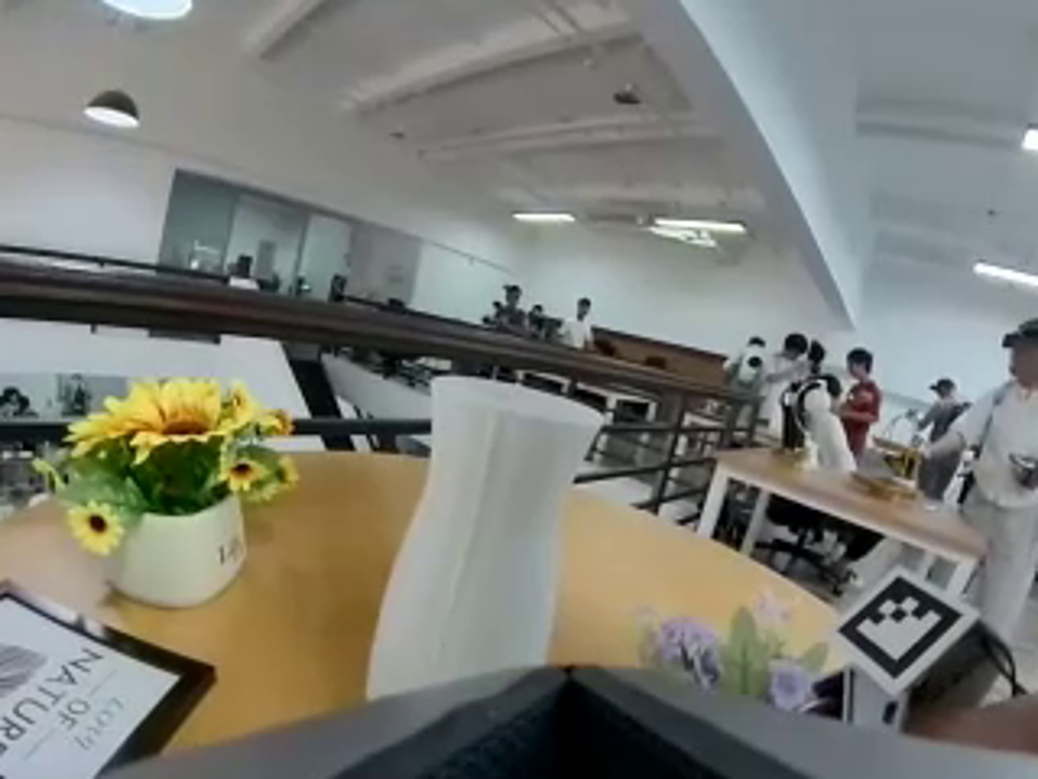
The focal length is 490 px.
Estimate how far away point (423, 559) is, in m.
0.204
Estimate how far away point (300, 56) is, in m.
4.088
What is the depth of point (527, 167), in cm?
574.1
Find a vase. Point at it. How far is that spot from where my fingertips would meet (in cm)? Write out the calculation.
Where the fingertips would meet: at (592, 659), depth ≈ 11.0 cm
Vase: at (475, 576), depth ≈ 19.7 cm
Forward = object depth - fingertip depth = 19.7 - 11.0 = 8.7 cm
Right of the fingertips ≈ -4.3 cm
Down from the fingertips ≈ 0.6 cm
Straight-line distance = √(forward² + right² + down²) = √(8.7² + (-4.3)² + 0.6²) = 9.7 cm
